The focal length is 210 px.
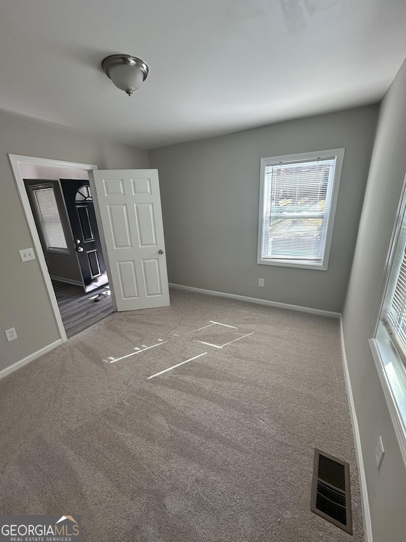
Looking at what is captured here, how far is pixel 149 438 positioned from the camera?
152cm

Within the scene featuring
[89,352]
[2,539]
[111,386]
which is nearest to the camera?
[2,539]

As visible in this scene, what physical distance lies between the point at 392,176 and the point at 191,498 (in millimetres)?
2351

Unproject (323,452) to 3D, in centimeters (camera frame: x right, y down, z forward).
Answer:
(79, 118, 139)

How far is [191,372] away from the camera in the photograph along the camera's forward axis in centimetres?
210

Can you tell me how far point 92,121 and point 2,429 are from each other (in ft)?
9.73

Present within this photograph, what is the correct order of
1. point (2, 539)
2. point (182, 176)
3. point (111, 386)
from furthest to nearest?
point (182, 176)
point (111, 386)
point (2, 539)

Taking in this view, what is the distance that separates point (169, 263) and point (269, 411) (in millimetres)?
3088

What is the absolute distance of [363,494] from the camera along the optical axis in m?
1.16

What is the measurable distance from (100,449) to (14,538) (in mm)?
477

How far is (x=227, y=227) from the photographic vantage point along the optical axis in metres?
3.41

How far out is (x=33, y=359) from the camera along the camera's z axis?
7.87ft

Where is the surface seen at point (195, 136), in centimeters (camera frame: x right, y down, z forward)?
(-12, -195, 311)

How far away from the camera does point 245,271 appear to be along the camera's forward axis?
11.3 ft

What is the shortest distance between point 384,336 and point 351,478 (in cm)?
86

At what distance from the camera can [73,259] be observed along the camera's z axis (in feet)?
14.7

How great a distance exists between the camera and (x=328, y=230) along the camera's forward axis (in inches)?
106

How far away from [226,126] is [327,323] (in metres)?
2.87

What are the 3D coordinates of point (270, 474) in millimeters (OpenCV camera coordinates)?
(407, 1226, 1284)

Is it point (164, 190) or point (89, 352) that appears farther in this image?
point (164, 190)

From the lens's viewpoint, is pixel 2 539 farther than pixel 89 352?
No

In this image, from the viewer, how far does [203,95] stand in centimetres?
189

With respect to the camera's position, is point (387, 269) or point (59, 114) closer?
point (387, 269)
